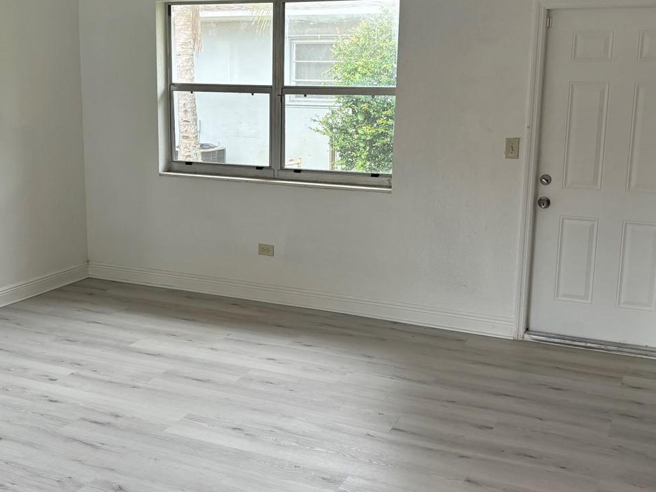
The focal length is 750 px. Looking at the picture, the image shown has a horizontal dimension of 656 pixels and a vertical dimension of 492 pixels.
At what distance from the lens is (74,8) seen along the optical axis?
527 centimetres

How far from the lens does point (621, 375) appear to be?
413 cm

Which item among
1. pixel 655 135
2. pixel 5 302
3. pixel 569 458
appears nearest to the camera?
pixel 569 458

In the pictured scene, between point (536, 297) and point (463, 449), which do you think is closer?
point (463, 449)

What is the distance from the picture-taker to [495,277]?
4.65 metres

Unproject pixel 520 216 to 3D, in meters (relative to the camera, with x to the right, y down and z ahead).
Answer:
(1.13, -0.18, 4.51)

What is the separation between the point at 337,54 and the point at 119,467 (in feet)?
9.67

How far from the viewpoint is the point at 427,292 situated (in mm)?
4838

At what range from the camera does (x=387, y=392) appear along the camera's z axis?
12.5 feet

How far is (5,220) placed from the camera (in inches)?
194

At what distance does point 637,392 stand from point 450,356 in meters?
0.97

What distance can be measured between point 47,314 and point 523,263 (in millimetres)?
3046

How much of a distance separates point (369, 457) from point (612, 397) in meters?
1.40

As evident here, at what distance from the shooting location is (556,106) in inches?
171

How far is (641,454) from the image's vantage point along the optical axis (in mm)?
3265

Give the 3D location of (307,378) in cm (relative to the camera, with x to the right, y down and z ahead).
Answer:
(-11, 69, 398)

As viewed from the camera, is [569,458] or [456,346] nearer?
[569,458]

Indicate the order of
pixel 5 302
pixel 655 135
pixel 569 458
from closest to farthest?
pixel 569 458 < pixel 655 135 < pixel 5 302

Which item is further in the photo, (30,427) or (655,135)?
(655,135)

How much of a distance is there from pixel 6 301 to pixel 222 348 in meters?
1.72

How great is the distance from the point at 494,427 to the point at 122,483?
1649 mm

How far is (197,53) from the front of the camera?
204 inches

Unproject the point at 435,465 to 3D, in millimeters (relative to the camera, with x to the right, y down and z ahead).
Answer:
(431, 891, 3122)
